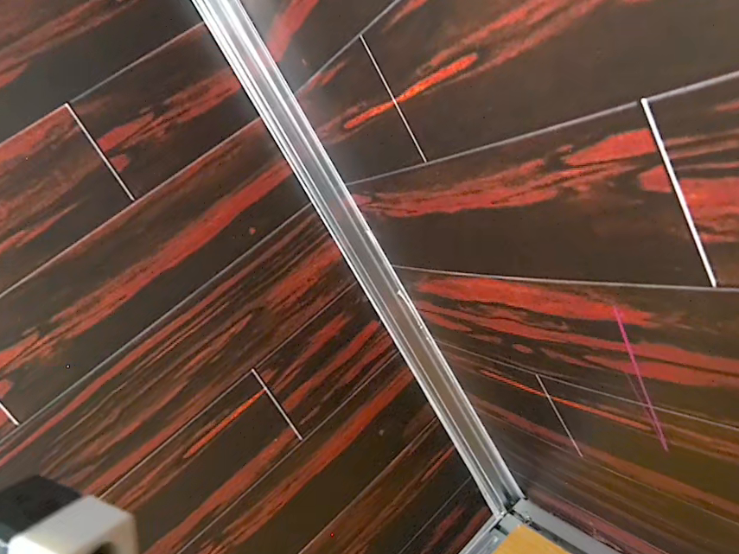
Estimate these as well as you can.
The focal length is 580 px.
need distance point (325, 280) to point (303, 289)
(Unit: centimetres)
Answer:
~3.1 centimetres
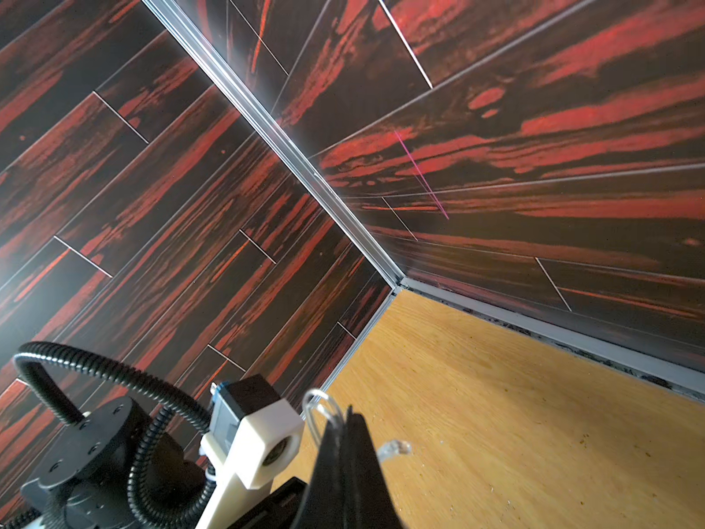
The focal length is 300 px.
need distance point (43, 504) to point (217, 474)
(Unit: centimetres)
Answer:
~11.0 centimetres
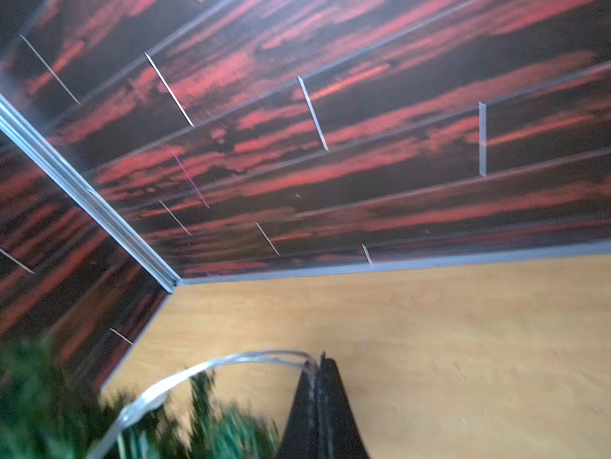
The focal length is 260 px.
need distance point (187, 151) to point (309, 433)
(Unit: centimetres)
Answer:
~55.0 centimetres
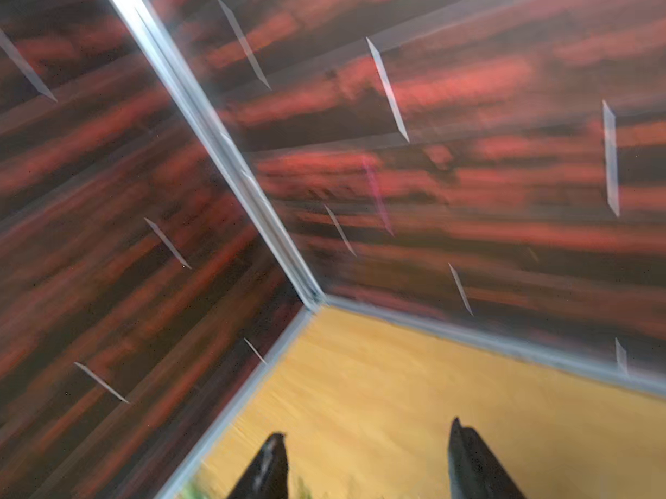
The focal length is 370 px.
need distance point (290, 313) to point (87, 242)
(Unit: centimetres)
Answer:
~48.4 centimetres
